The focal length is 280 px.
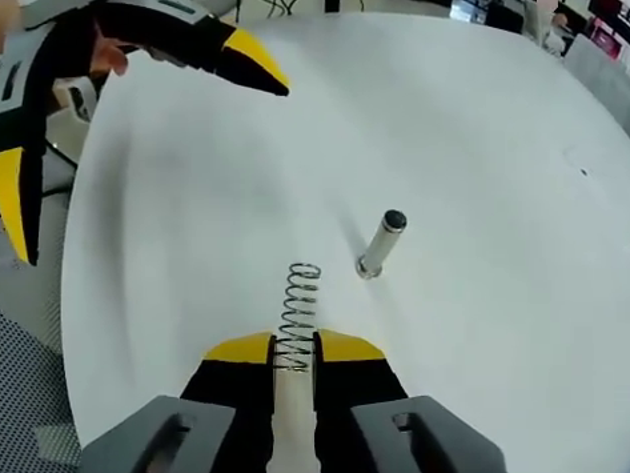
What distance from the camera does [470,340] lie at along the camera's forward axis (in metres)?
0.156

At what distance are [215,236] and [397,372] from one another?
14.5 cm

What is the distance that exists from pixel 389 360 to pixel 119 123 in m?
0.337

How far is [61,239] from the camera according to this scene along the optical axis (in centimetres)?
17.9

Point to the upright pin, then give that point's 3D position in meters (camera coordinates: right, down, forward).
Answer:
(382, 244), at (0.034, 0.004, 0.140)

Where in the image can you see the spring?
(300, 311)

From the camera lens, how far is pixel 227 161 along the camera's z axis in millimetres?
214

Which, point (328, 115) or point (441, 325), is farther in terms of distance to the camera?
point (328, 115)

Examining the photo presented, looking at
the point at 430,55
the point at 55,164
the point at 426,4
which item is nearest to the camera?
the point at 55,164

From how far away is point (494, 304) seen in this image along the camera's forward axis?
16.8cm

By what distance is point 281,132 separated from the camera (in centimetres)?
23.5

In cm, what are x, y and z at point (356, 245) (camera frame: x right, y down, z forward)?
(2.7, 0.6, 18.5)

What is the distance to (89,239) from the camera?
0.170 m

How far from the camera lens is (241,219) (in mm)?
190

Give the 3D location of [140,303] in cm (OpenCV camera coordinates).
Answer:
(-11.0, 4.6, 15.3)

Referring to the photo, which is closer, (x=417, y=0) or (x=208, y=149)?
(x=208, y=149)

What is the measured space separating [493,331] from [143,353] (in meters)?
0.226

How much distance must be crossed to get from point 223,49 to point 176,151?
4.84 inches

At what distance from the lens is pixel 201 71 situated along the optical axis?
0.957 feet
